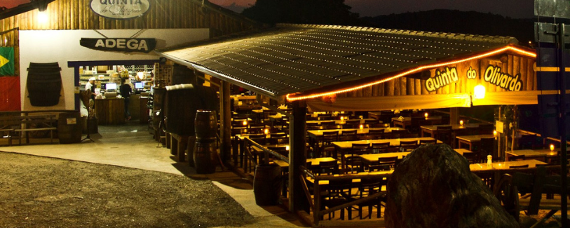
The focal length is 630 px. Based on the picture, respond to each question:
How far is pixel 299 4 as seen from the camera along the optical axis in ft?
193

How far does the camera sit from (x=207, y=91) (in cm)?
1475

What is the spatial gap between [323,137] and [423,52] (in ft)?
13.5

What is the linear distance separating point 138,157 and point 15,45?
6.40 meters

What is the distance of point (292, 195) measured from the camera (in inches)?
378

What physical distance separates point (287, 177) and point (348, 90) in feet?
7.56

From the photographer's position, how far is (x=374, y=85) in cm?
959

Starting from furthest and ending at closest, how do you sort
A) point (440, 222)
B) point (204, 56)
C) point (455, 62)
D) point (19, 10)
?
point (19, 10), point (204, 56), point (455, 62), point (440, 222)

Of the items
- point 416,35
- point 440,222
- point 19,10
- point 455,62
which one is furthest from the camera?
point 19,10

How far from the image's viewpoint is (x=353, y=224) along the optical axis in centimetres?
889

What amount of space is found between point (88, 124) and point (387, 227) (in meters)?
13.3

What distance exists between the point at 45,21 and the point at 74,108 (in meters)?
2.75

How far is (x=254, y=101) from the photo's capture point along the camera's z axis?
69.6 feet

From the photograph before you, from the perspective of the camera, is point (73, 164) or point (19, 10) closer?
point (73, 164)

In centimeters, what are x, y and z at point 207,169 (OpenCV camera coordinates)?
(-160, 115, 1304)

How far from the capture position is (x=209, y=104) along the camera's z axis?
14598 millimetres

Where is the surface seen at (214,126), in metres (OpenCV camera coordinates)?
(-1.47, 0.26, 13.18)

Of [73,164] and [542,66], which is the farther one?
[73,164]

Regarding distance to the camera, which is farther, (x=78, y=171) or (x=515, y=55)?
(x=78, y=171)

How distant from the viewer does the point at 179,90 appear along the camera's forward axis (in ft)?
46.8

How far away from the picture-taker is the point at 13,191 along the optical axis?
11.3 metres

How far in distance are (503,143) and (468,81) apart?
9.98 feet

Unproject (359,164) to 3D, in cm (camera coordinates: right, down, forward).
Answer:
(141, 95, 1188)
